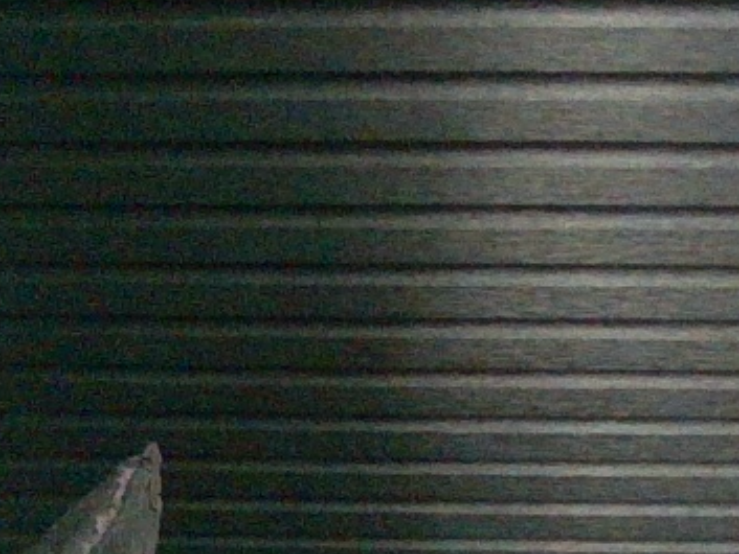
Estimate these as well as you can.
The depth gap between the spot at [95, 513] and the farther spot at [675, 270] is twenty-one centimetres.
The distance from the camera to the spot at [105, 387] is thirty-four centimetres.
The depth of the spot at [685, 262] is twenty-nine centimetres.
